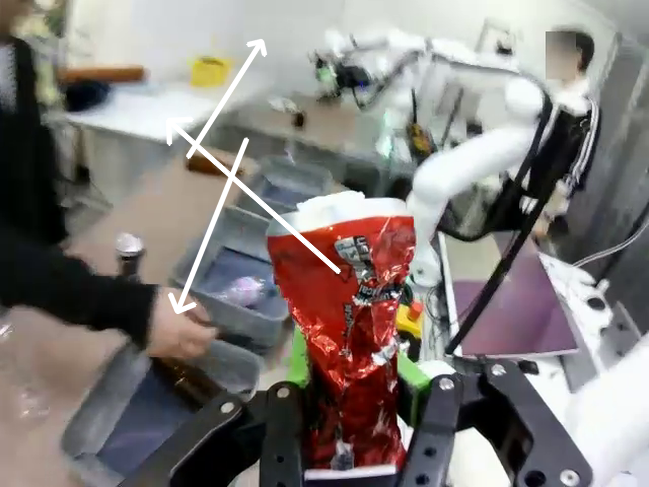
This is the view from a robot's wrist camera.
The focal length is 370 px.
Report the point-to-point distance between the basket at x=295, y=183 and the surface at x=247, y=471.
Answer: 0.88 metres
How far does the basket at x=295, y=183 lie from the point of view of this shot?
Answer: 1.15 metres
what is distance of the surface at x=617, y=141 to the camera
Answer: 2.52 metres
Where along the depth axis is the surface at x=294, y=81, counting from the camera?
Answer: 3.35 metres
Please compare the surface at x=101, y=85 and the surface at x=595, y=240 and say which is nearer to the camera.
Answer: the surface at x=101, y=85
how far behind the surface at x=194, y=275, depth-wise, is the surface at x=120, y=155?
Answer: 1.30 metres
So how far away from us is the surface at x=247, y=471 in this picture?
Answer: 0.46 metres
